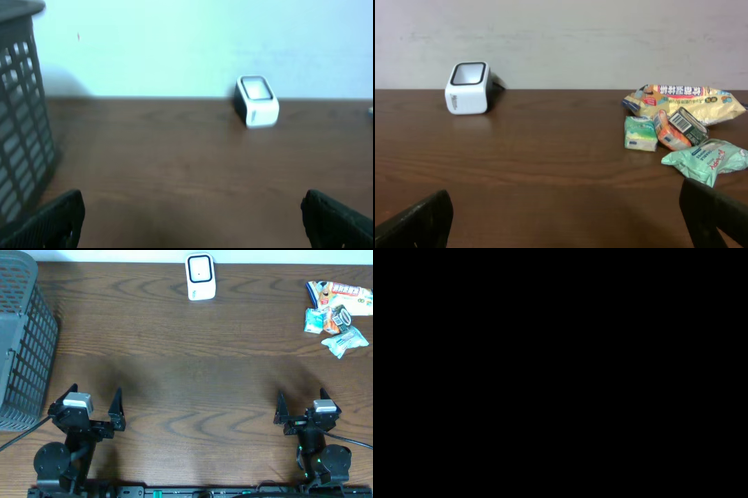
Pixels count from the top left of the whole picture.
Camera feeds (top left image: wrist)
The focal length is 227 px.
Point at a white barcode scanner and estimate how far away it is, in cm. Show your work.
Location: (256, 101)
Opposite edges: (253, 76), (258, 128)
Apparent span = √((258 − 253)² + (128 − 76)²) = 52 px
True span ≈ 13.8 cm
Depth = focal length × true span / apparent span = 227 × 13.8 / 52 = 60.2 cm
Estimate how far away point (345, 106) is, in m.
0.705
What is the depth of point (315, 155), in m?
0.509
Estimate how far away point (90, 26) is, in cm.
54.4
